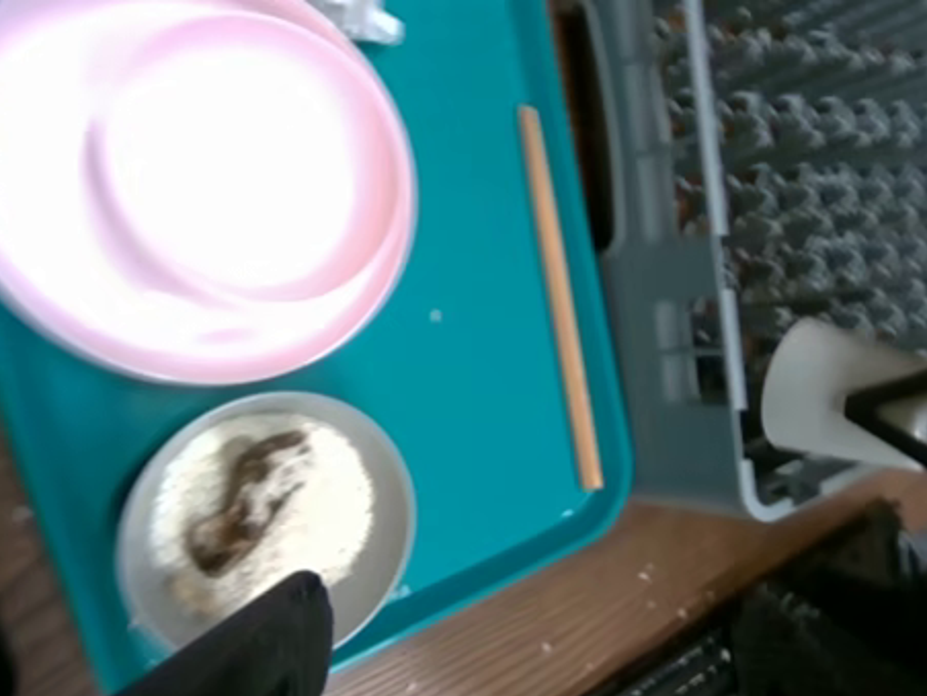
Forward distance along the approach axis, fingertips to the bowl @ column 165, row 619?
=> 0.134 m
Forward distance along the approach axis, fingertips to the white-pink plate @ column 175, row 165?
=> 0.227 m
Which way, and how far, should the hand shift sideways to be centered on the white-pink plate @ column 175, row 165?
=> Left: 0.158 m
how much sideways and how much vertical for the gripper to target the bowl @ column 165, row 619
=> Left: 0.158 m / down: 0.145 m
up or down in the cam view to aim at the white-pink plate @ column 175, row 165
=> Up
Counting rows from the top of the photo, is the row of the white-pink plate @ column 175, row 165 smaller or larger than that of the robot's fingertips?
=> Smaller
